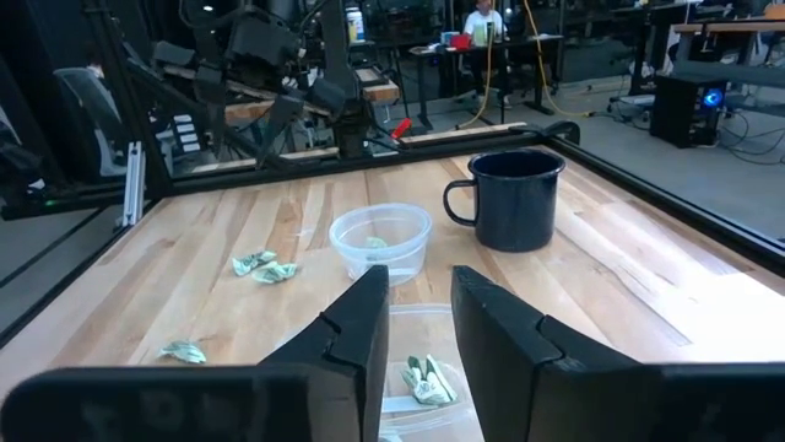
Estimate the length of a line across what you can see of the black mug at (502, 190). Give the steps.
True size: about 12.0 cm
Edge pixels: (492, 248), (509, 151)
Size in pixels = sqrt((509 - 492)^2 + (248 - 151)^2) = 98 px
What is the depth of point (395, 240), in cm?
46.0
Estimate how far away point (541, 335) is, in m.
0.07
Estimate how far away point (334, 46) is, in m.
0.66
